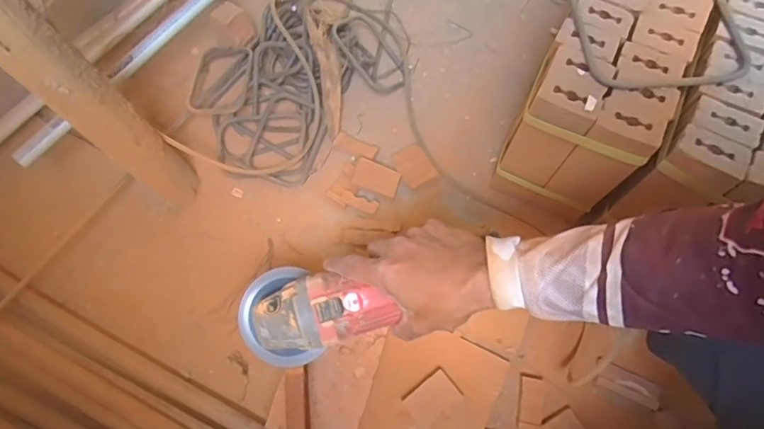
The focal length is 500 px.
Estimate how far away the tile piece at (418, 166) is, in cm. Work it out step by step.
Endpoints: (403, 147), (424, 183)
True span: about 6.0 cm
Span in the image = sqrt((424 - 403)^2 + (183 - 147)^2) = 42 px
Distance from the camera = focal length * true span / span in the image = 500 * 6.0 / 42 = 71.4 cm
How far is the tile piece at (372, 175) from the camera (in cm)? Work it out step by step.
Endpoints: (353, 170), (398, 185)
True span: about 6.6 cm
Span in the image = sqrt((398 - 353)^2 + (185 - 170)^2) = 47 px
Distance from the camera = focal length * true span / span in the image = 500 * 6.6 / 47 = 70.2 cm
